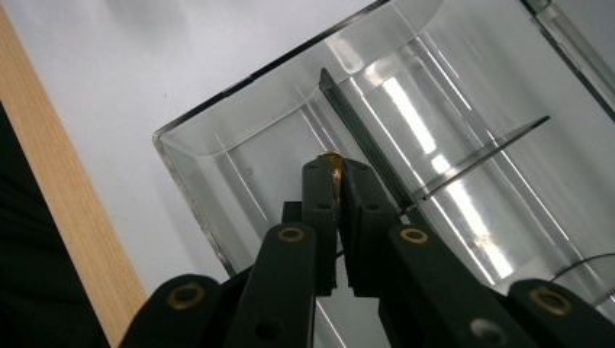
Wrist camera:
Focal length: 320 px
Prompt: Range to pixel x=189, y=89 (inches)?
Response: 5.6 inches.

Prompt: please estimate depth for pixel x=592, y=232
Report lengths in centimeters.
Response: 12.8 centimeters.

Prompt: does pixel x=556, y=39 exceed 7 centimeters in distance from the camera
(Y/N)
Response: Y.

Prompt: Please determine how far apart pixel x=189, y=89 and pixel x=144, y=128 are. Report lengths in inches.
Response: 1.0 inches.

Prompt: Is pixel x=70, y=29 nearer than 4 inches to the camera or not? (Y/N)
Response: N.

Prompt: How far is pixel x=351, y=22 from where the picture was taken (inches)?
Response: 3.8 inches.

